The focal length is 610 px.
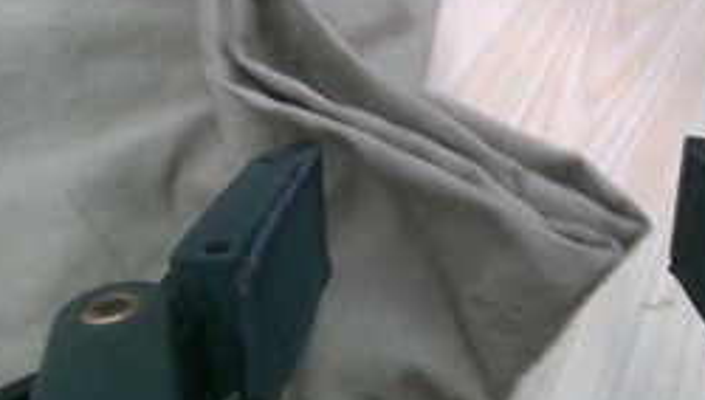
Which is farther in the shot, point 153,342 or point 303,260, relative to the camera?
point 303,260

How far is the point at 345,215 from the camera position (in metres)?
0.132

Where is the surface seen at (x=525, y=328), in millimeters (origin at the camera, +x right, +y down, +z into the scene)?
(36, 26, 125)

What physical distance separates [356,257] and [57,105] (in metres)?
0.079

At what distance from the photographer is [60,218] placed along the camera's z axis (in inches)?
5.14

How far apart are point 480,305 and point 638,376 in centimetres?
6.5

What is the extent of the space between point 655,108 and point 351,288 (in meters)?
0.139

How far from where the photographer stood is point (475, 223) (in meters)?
0.120

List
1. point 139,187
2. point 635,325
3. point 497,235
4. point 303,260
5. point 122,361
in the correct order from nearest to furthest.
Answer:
point 122,361
point 303,260
point 497,235
point 139,187
point 635,325

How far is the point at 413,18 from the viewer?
7.51 inches

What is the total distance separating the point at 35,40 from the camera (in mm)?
159

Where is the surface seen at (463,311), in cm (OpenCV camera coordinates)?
(2.3, 2.3, 12.8)

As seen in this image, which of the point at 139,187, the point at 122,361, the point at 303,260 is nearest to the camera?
the point at 122,361

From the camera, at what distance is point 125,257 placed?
0.429 ft

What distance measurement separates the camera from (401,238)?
0.434 ft

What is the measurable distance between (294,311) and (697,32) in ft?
0.708

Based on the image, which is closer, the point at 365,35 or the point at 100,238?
the point at 100,238

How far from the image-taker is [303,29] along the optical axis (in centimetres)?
16.3

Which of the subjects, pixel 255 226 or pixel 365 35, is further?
pixel 365 35

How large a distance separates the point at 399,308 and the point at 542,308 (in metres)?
0.029

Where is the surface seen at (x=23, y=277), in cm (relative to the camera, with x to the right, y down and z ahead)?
(-5.7, 1.3, 11.9)

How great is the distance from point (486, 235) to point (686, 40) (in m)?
0.160

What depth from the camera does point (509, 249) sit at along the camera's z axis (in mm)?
117
